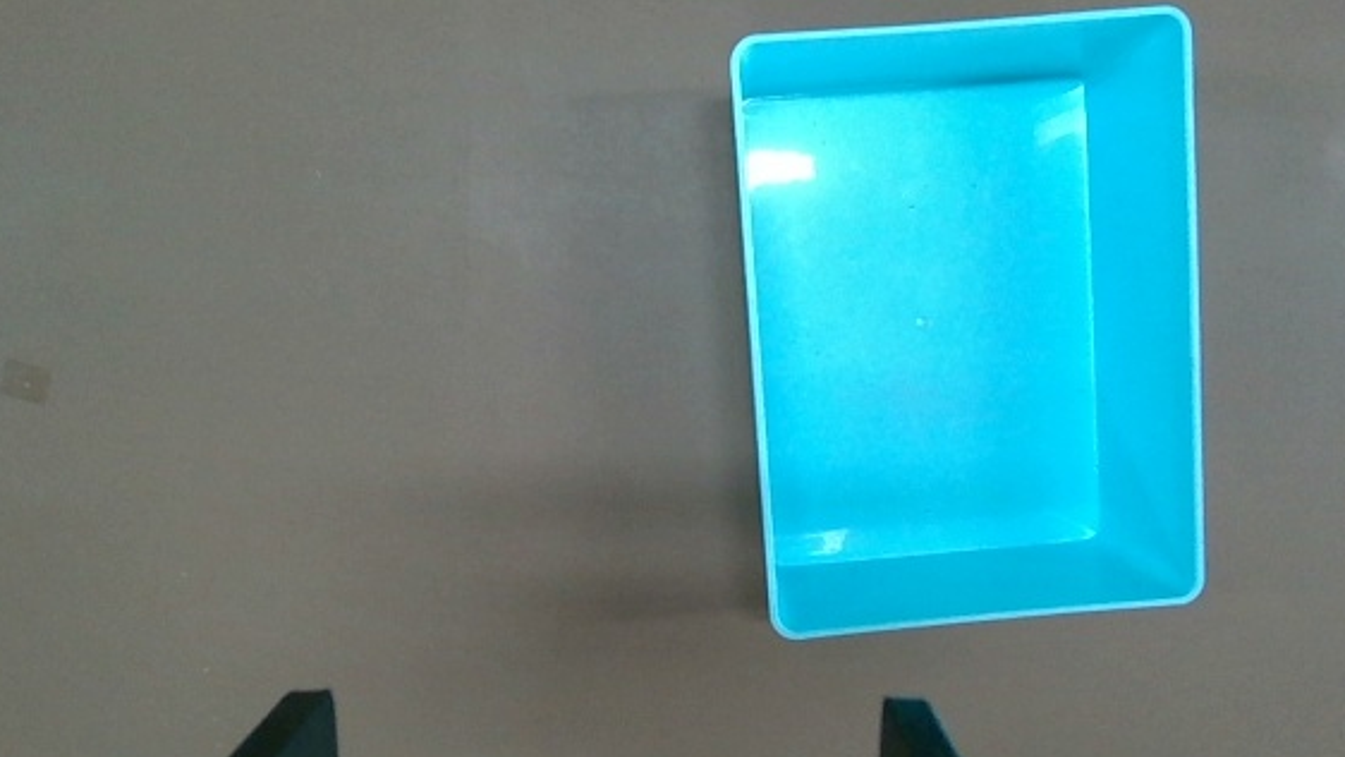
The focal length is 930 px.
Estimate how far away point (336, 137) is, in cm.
57.1
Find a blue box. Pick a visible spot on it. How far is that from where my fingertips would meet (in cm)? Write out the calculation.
Where the fingertips would meet: at (616, 722), depth ~ 16.4 cm
Blue box: at (968, 190), depth ~ 58.4 cm
Ahead = object depth - fingertip depth = 58.4 - 16.4 = 42.0 cm
Right of the fingertips ~ 19.4 cm
Down from the fingertips ~ -18.2 cm
Total distance = sqrt(ahead**2 + right**2 + down**2) = sqrt(42.0**2 + 19.4**2 + (-18.2)**2) = 49.7 cm
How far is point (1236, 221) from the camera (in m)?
0.59
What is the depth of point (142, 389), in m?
0.58
